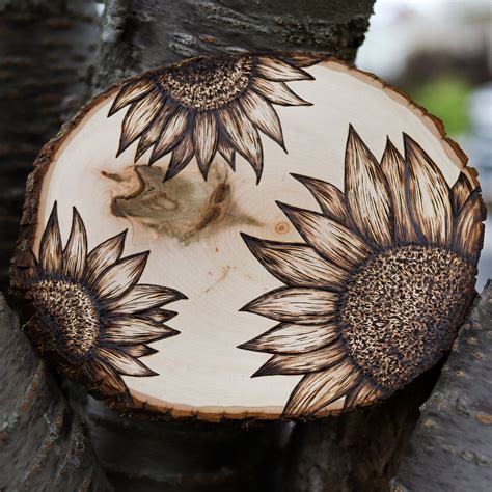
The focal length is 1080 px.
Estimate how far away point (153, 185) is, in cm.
63.4
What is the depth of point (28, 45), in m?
0.775
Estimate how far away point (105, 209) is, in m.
0.634
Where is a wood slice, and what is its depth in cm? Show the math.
Pixel: (249, 241)
Opposite edges: (17, 253), (482, 224)
Size in pixels = √((482 - 17)² + (253 - 224)²) = 466 px
Actual size ≈ 27.5 cm
Distance from the camera = focal length × actual size / size in pixels = 1080 × 27.5 / 466 = 63.7 cm
